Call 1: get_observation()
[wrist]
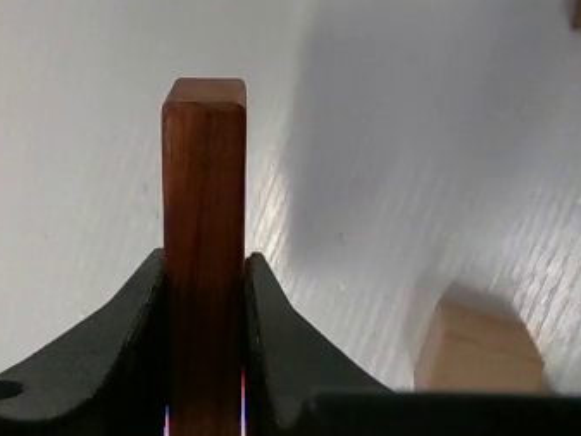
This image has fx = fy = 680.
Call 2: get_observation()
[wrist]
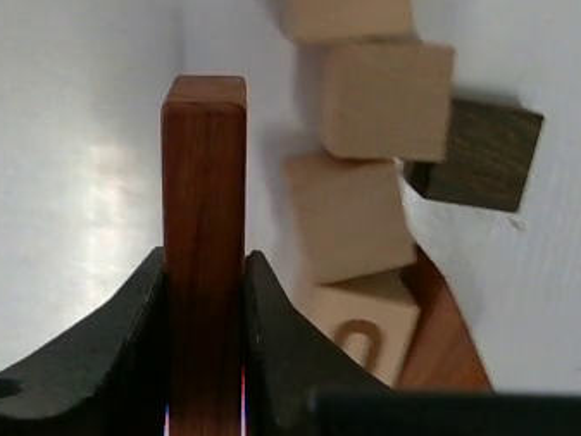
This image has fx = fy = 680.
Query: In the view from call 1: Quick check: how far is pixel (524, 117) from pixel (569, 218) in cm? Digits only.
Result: 3
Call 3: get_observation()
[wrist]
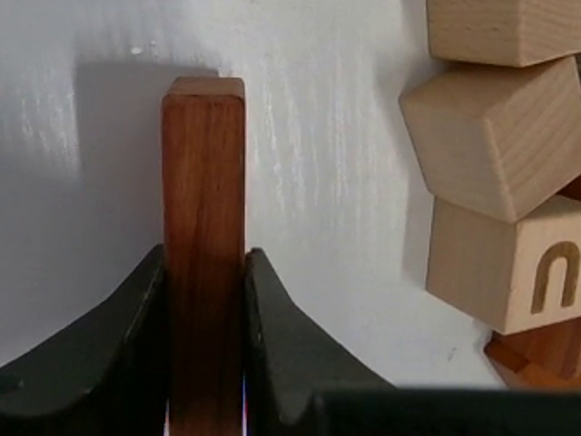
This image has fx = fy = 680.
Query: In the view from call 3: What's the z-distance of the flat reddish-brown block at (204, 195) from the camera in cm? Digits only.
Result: 12
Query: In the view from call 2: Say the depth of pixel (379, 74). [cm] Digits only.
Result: 17
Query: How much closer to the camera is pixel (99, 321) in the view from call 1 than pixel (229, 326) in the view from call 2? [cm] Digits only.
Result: 3
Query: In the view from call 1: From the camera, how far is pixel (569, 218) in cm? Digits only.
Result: 22
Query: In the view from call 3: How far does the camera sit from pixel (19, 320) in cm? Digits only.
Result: 14
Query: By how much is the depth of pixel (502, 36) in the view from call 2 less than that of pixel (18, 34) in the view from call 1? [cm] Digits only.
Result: 3
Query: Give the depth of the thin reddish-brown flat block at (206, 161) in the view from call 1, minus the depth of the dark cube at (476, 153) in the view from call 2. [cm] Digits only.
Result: -8
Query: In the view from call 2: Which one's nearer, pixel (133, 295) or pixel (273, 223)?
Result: pixel (133, 295)
